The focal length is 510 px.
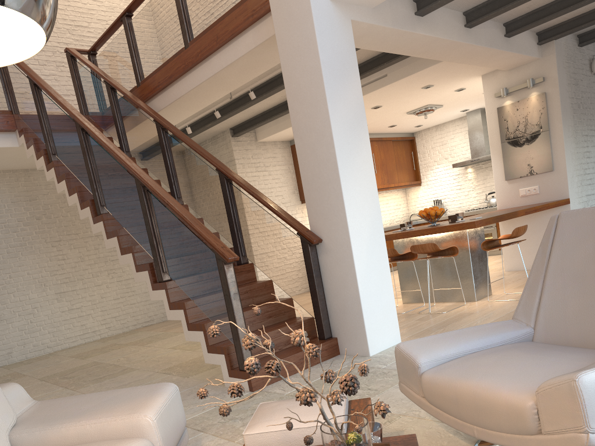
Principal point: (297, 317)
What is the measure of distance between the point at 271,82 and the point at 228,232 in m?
2.34

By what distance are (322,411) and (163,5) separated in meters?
5.91

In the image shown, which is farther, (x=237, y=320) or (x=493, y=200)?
(x=493, y=200)

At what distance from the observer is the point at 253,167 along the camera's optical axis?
28.9 feet

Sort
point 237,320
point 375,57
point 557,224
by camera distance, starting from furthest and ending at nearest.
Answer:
1. point 375,57
2. point 237,320
3. point 557,224

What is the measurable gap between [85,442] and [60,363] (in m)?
5.19

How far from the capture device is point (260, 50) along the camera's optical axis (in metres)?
4.76

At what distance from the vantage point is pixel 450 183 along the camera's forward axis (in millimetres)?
10848

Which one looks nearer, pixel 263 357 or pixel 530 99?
pixel 263 357

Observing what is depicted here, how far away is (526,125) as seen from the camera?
6.85 meters

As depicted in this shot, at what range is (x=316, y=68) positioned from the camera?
3.95 metres

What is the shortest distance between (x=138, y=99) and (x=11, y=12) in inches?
221

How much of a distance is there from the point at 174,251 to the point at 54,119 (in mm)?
2569

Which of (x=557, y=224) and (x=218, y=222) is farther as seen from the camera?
(x=218, y=222)

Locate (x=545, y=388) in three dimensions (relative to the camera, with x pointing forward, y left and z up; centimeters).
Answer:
(169, -83, -24)

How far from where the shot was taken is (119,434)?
223cm

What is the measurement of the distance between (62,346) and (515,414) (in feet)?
25.8

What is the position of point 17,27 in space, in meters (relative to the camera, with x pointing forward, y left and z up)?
(0.88, 0.49, 0.51)

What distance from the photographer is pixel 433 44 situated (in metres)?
5.16

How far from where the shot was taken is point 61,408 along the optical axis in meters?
2.47

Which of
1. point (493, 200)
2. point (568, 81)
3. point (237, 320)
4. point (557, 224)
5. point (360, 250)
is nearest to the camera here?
point (557, 224)

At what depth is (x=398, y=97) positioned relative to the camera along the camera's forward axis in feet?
24.8

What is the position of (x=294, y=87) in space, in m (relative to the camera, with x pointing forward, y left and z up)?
(4.17, 0.02, 1.89)
